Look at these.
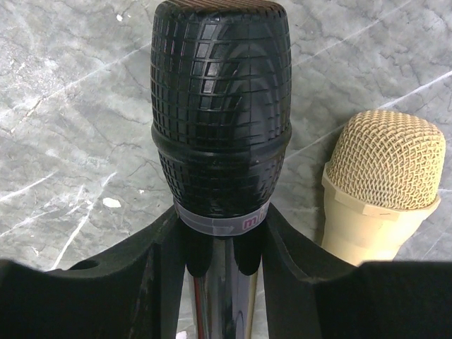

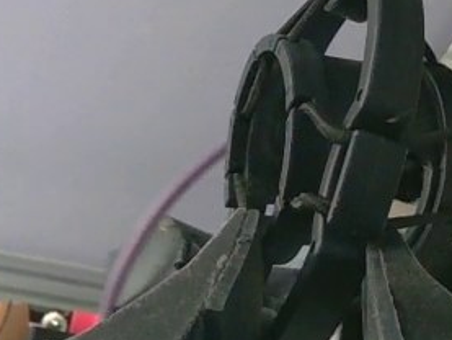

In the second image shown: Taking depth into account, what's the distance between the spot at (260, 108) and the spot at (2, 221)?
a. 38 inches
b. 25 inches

b.

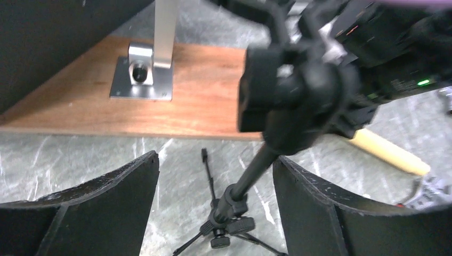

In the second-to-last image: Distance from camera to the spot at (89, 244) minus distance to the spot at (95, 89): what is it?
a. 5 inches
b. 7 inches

a.

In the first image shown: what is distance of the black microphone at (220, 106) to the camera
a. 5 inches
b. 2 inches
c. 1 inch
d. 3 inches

d.

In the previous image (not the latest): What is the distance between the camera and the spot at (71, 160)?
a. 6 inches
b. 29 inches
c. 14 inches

b.

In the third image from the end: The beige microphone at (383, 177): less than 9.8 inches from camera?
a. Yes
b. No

a.

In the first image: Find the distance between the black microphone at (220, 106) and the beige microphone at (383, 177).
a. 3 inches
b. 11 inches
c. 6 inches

a.

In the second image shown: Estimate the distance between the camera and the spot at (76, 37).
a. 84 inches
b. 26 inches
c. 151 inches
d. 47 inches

b.

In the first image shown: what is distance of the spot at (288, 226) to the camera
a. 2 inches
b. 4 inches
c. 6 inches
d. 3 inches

b.

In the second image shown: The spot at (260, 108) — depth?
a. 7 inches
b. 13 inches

a.

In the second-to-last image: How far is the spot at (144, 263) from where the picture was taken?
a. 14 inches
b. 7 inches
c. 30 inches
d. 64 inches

a.

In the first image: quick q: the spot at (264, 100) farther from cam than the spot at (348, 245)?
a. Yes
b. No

b.

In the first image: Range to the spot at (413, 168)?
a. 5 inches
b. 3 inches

a.

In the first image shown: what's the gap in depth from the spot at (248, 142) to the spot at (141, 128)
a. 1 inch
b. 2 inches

b.

